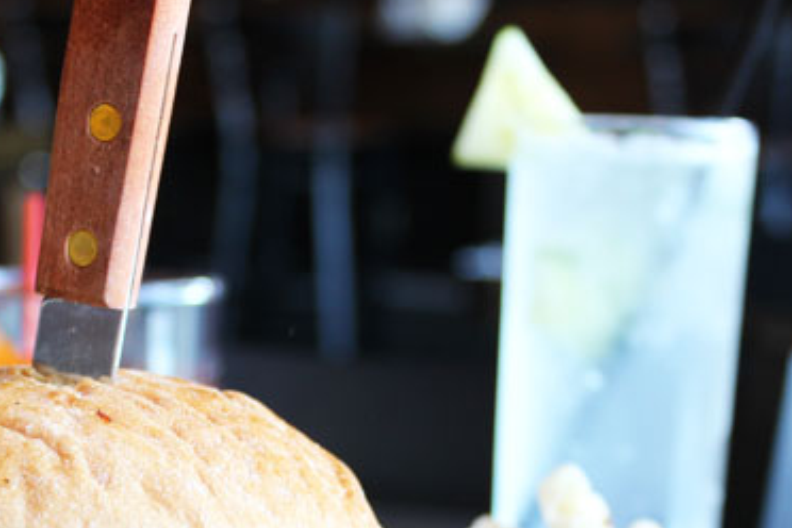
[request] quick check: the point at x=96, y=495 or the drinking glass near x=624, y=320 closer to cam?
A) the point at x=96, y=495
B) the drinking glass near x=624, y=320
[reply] A)
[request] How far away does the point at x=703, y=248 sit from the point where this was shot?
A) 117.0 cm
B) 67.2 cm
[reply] B)
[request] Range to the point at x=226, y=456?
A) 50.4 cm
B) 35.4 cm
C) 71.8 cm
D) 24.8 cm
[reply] A)
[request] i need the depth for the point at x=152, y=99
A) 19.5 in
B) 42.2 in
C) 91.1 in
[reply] A)
